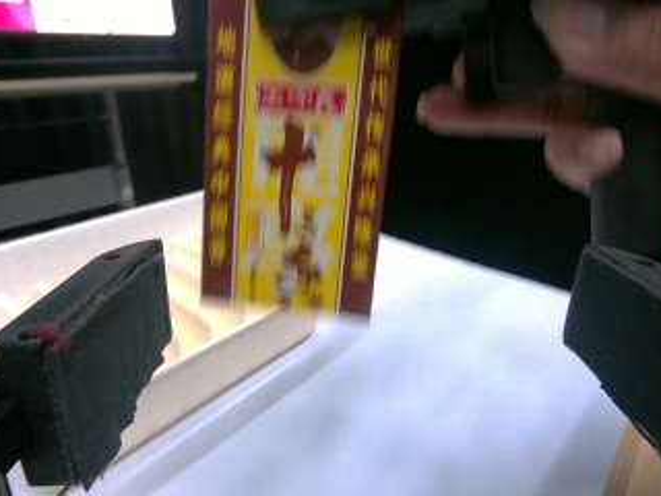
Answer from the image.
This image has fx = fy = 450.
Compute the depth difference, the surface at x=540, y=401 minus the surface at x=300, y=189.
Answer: Around 0.159 m deeper.
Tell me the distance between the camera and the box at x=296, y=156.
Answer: About 0.142 m from the camera.
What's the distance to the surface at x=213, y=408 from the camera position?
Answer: Close to 0.292 m.
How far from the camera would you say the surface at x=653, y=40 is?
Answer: It's 0.114 m away.
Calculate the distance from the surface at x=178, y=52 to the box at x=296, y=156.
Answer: That's roughly 1.786 m.
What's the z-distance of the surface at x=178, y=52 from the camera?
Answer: About 1.683 m from the camera.
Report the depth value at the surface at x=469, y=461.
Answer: Estimated at 0.258 m.
